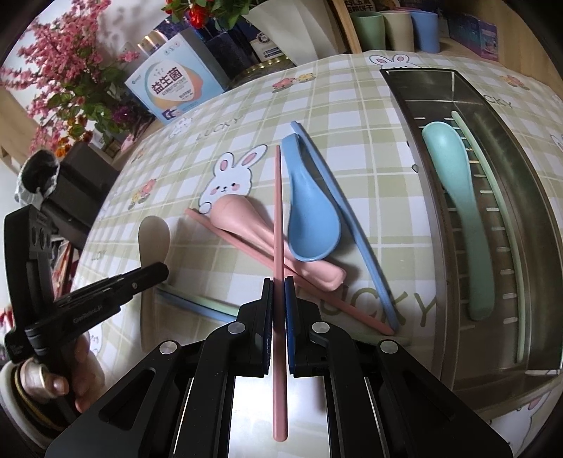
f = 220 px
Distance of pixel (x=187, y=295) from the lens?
Approximately 0.178 m.
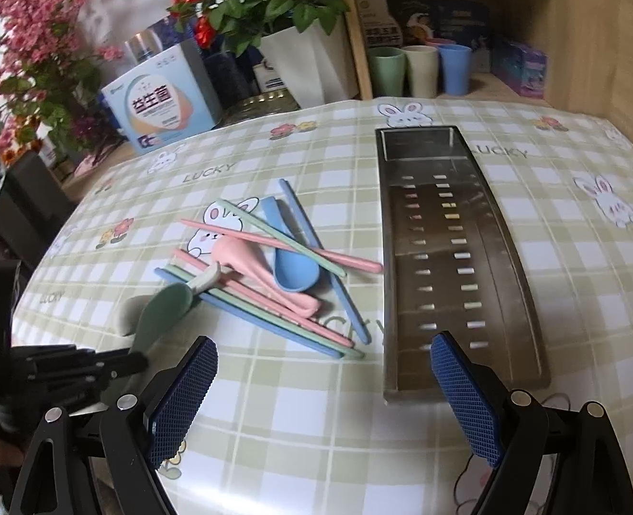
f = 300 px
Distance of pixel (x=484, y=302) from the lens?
Approximately 0.195 m.
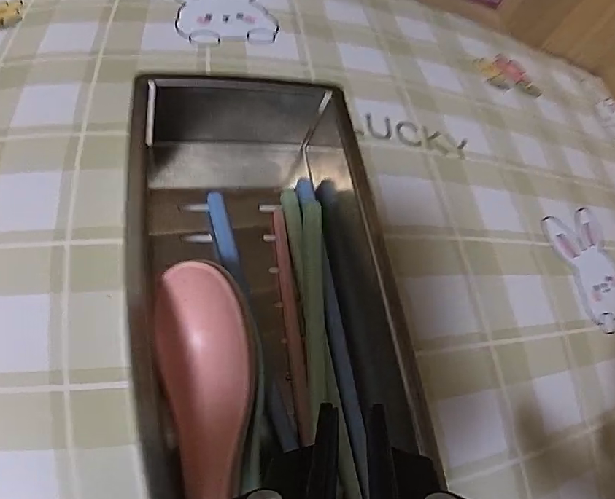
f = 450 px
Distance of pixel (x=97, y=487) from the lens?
Approximately 0.134 m.
